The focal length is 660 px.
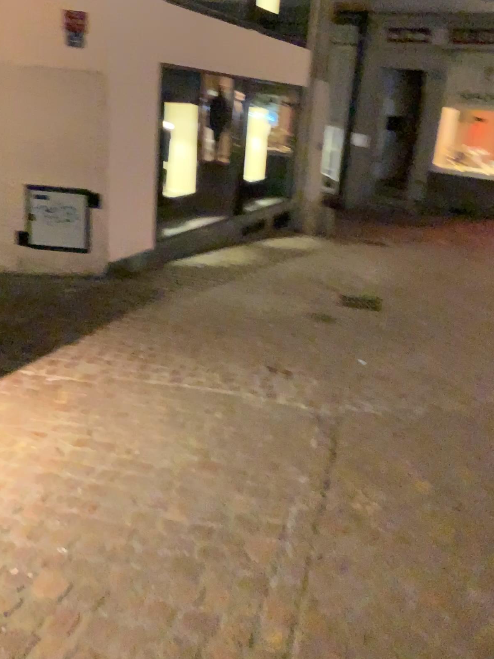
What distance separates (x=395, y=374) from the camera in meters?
4.11

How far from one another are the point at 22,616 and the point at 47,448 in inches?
40.3

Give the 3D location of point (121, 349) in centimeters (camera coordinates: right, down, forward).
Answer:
(-78, 12, 410)

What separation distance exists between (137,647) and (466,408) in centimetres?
242

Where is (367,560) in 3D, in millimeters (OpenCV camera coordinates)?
(399, 764, 2201)

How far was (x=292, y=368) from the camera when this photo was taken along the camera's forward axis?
4.08 meters

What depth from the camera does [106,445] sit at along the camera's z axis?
2.83 metres

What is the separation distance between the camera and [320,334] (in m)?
4.85

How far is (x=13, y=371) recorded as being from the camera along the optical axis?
3.62 m

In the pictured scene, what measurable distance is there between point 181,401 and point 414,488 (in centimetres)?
126

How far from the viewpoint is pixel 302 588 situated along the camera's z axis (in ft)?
6.70

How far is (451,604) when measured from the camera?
6.54 feet

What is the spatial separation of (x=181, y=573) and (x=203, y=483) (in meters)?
0.57

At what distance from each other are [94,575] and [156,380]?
1.73 metres

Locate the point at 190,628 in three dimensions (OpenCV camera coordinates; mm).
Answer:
(-154, 814, 1816)

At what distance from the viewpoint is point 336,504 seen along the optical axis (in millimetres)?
2542

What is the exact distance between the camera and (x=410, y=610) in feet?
6.44
